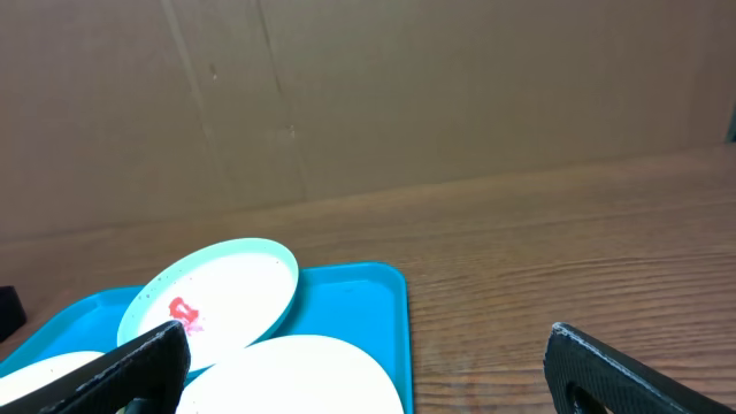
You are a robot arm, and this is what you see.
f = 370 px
Along the camera's viewing axis, pixel 476,282 is 15.0in out.
Seen from the camera, pixel 718,85 lies further off than pixel 699,259 by about 6.6in.
Of pixel 415,269 and pixel 518,145, the more remote from the camera is pixel 518,145.
Along the camera's viewing axis, pixel 514,396 is 10.4in out.
Taking depth into account, pixel 518,145 and pixel 699,259 are 11.1in apart.
Looking through the camera, pixel 160,237 is about 24.3in away.
